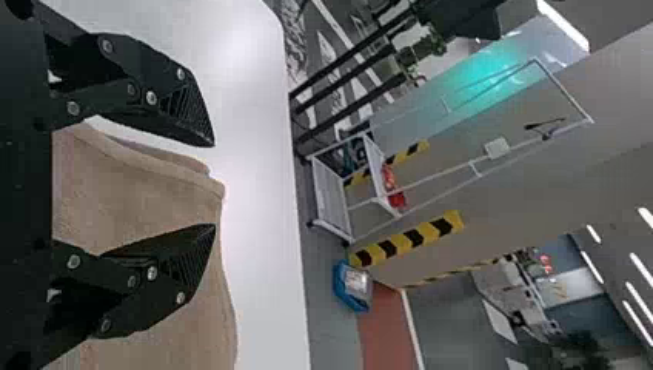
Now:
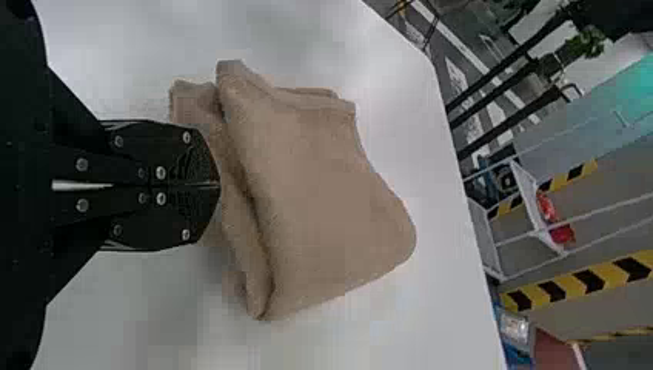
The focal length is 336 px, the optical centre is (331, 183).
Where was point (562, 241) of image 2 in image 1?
[397, 205]
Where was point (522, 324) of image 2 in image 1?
[363, 277]
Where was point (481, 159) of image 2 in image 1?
[341, 132]
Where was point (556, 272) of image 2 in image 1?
[391, 232]
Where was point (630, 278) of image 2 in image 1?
[440, 234]
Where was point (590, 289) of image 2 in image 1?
[414, 244]
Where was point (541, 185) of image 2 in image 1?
[387, 159]
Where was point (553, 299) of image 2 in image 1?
[388, 255]
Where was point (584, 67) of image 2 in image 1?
[432, 63]
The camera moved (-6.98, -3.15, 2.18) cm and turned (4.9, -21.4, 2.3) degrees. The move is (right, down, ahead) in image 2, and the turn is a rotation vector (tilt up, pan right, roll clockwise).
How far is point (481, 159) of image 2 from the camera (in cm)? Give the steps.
In image 1: (341, 132)
Lens distortion: small
With the camera's turn undone = (341, 132) rotated by (-4.9, 21.4, -2.3) degrees = (472, 155)
Disparity in x = 472 − 481 = -9 px, too small to triangulate
Estimated depth ≈ 269.3 cm
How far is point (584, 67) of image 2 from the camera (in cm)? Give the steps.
In image 1: (432, 63)
Lens distortion: small
With the camera's turn undone = (432, 63) rotated by (-4.9, 21.4, -2.3) degrees = (583, 66)
Disparity in x = 583 − 584 = -1 px, too small to triangulate
Estimated depth ≈ 756.1 cm
